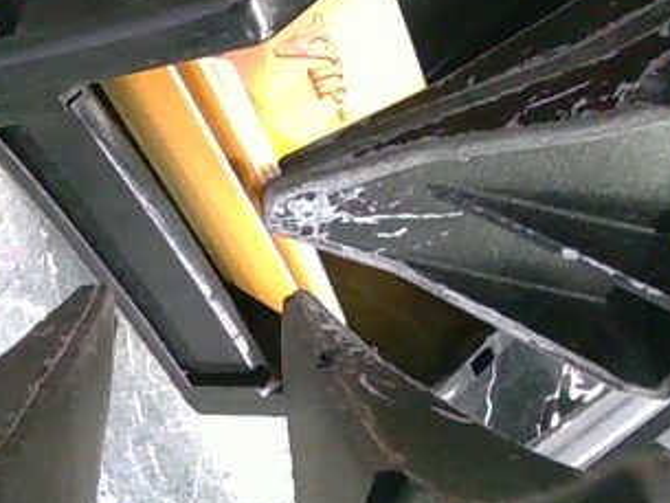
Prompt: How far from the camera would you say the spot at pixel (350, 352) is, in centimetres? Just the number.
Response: 11.1

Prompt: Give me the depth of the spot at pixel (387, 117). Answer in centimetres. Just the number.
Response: 15.8

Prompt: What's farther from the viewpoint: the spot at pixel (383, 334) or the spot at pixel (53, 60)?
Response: spot at pixel (383, 334)

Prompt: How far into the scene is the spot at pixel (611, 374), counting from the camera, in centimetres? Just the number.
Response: 16.7

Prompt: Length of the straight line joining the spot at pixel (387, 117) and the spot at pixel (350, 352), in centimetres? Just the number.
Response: 6.1

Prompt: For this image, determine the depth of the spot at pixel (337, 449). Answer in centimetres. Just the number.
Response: 9.2

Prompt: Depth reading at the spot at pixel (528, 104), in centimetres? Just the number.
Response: 13.8

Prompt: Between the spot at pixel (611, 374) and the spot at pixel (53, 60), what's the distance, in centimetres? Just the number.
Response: 11.5

